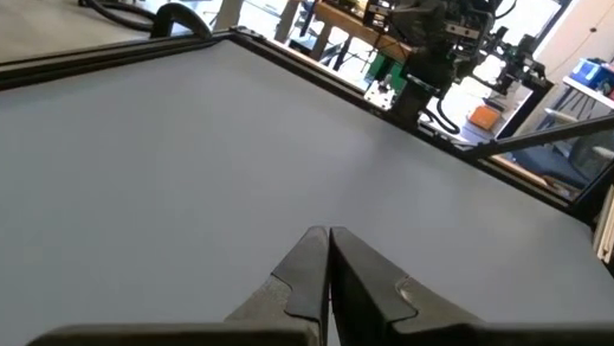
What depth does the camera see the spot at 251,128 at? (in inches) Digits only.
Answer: 19.3
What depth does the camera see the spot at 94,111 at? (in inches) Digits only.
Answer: 14.4
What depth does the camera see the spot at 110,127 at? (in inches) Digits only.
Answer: 14.0
